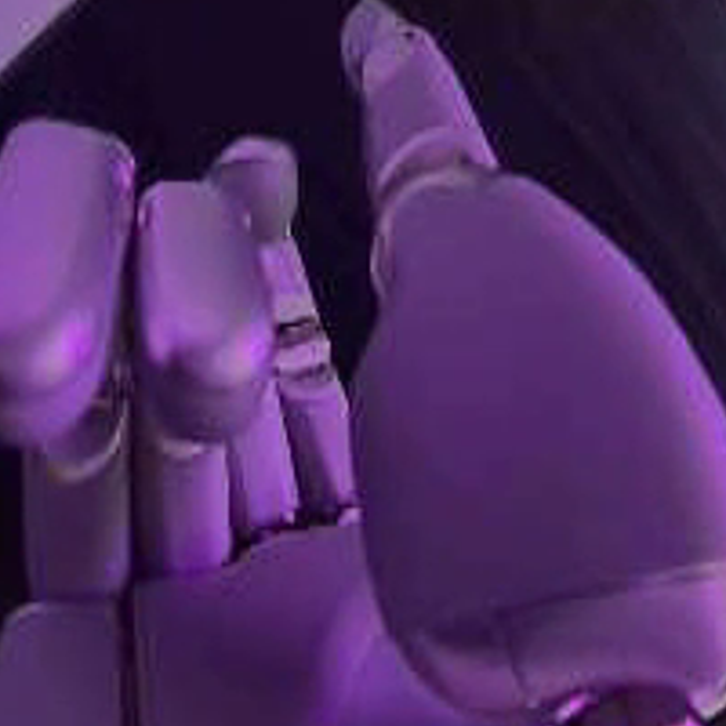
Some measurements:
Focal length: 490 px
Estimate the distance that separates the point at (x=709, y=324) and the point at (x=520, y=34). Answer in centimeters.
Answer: 72.2
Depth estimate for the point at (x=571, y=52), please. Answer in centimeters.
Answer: 93.0
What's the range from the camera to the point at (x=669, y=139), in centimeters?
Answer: 105.8
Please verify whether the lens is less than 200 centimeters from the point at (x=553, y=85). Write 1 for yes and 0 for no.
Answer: 1
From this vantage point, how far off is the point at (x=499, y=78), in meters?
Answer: 0.812
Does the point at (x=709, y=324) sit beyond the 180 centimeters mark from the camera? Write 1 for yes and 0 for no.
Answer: 0
